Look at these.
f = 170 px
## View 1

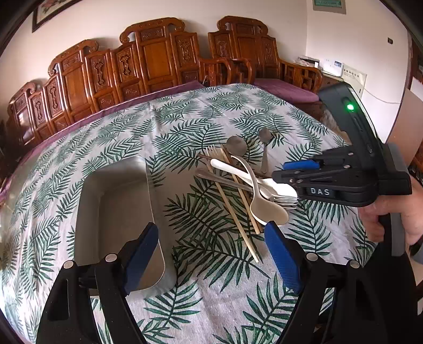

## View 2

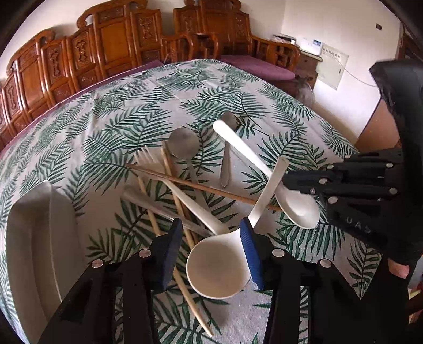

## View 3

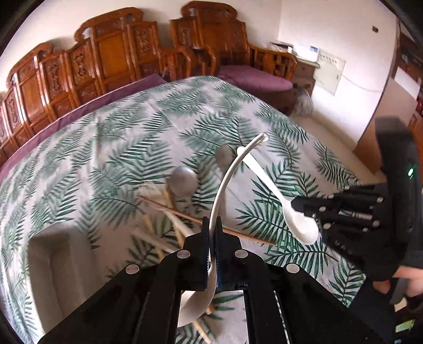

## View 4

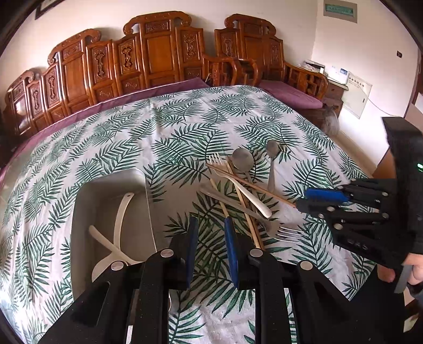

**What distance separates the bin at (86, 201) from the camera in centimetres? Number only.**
21

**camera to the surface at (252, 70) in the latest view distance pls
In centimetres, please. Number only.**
80

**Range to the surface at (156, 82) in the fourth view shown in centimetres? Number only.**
109

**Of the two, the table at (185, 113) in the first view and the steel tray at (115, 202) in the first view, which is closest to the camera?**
steel tray

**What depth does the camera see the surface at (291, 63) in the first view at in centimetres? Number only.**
119

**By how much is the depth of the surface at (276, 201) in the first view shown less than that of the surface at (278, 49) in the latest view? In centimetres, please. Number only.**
94

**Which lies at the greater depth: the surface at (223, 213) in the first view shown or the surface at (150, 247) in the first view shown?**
surface at (223, 213) in the first view shown

